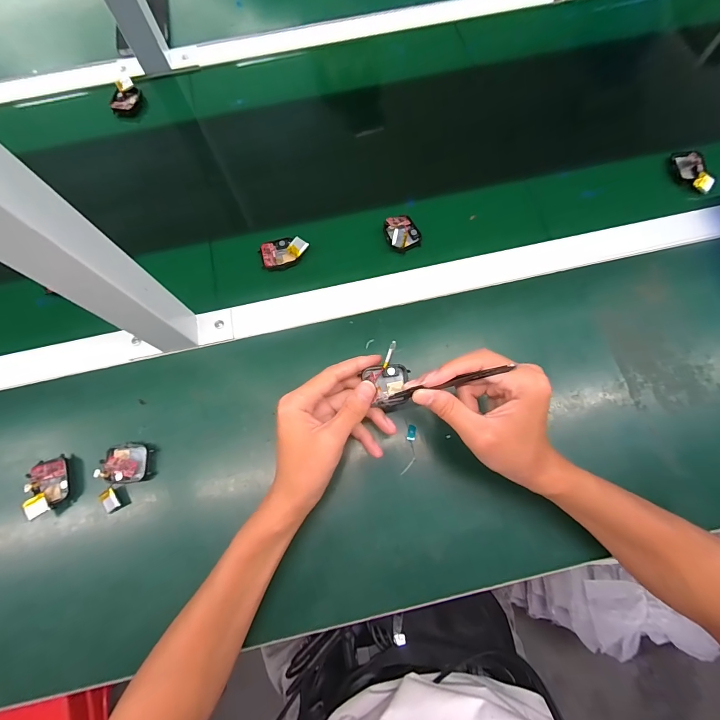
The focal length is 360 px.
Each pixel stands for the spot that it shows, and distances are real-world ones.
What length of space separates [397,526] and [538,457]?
14.8 cm

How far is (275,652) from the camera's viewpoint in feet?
1.71

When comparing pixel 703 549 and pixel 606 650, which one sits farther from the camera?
pixel 606 650

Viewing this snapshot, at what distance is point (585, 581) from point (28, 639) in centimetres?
91.3

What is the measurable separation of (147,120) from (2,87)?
0.15 meters

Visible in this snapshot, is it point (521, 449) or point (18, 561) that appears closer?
point (521, 449)

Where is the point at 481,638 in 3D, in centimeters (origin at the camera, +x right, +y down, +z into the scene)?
(14.9, 34.2, 44.1)

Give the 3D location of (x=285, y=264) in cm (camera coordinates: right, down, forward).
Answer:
(-9.0, -11.6, 43.4)

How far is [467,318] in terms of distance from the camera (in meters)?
0.41

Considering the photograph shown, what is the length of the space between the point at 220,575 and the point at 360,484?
0.462ft

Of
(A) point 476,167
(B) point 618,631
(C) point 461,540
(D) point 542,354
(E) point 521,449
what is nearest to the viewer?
(E) point 521,449

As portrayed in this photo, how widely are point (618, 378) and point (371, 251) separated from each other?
309mm

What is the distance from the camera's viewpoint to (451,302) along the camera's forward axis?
0.42 m

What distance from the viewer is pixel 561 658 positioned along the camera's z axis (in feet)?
3.05

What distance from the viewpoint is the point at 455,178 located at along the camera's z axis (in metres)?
1.37

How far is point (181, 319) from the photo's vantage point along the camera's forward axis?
1.240 ft

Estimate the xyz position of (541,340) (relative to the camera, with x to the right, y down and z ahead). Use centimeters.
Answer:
(20.3, -2.2, 40.2)

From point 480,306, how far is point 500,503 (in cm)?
21.2

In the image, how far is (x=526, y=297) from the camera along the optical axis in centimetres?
41.4

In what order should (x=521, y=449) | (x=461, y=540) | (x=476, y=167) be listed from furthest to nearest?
1. (x=476, y=167)
2. (x=461, y=540)
3. (x=521, y=449)

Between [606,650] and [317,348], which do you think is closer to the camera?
[317,348]

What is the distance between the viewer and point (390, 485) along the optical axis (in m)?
0.36

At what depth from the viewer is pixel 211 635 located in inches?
10.87
